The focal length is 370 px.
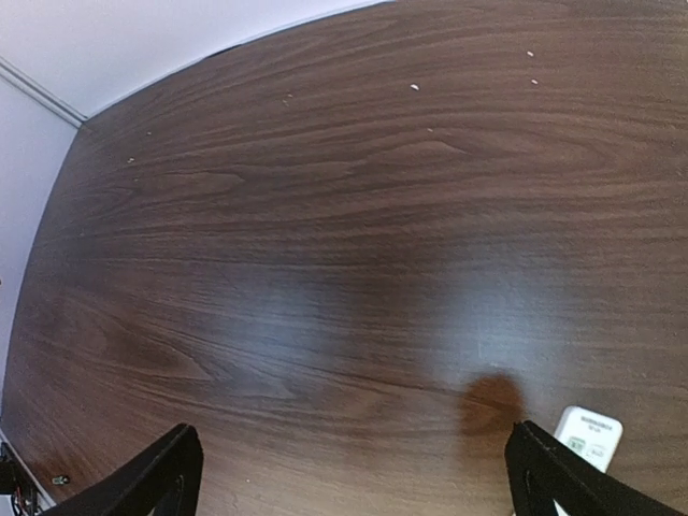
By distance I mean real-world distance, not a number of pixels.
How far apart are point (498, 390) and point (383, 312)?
3.65 inches

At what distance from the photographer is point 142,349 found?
325 millimetres

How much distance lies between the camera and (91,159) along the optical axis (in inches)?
21.41

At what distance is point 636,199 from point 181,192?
43.1cm

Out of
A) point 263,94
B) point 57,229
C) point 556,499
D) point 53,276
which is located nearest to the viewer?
point 556,499

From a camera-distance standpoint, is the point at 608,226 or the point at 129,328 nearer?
the point at 608,226

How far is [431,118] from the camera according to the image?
283mm

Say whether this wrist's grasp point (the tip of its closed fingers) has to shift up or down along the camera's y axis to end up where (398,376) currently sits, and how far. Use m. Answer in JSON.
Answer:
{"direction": "down", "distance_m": 0.024}

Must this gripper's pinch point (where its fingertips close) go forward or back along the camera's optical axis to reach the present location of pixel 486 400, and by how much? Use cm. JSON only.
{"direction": "forward", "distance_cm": 10.8}

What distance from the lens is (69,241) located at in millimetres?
477

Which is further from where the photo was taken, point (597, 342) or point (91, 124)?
point (91, 124)

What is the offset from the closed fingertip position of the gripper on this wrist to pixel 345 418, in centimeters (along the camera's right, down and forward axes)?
(-0.4, 5.5, 13.7)

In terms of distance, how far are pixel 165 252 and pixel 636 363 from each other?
0.422 metres

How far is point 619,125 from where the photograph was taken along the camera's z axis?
21.7 centimetres

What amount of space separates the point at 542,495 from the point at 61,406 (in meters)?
0.551

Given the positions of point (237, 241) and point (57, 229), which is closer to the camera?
point (237, 241)

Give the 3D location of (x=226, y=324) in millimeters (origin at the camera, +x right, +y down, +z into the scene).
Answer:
(-104, 57, 292)

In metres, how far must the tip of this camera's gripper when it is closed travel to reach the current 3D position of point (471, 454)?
0.141

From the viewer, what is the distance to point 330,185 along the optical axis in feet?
0.976

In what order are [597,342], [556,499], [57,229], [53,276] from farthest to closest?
[57,229] > [53,276] > [597,342] > [556,499]

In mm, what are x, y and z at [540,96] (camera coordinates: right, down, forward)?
(156, -131, 251)

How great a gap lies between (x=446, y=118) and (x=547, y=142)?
0.277 feet

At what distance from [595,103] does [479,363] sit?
0.734 ft

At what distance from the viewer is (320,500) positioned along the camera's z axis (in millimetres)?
214

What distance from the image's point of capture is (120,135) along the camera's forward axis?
515 millimetres

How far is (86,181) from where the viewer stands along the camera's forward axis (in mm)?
519

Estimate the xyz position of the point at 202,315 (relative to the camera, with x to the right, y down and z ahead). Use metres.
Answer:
(-0.131, 0.053, 0.306)
